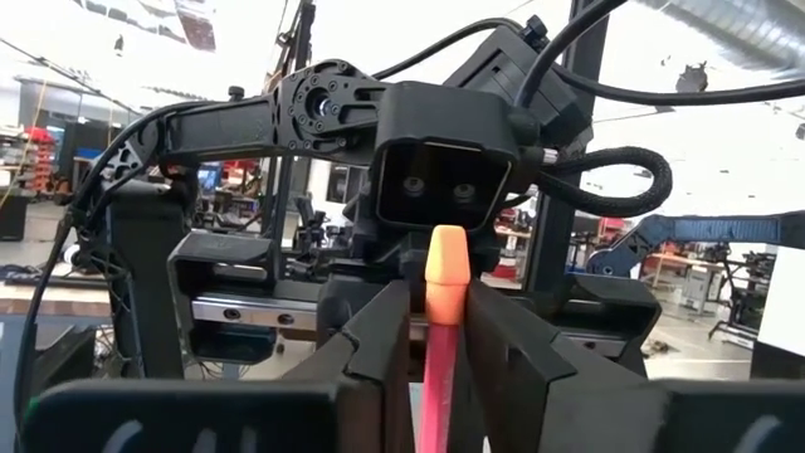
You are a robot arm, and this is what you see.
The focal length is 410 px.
In camera coordinates, the pink shaft has a depth of 102 mm.
The image puts the pink pencil at a depth of 101 mm.
Pointing the TCP at the pink pencil means moving it in the image up.
Looking through the wrist camera, the vertical separation between the gripper's forward line and the pink shaft is 4 mm down.
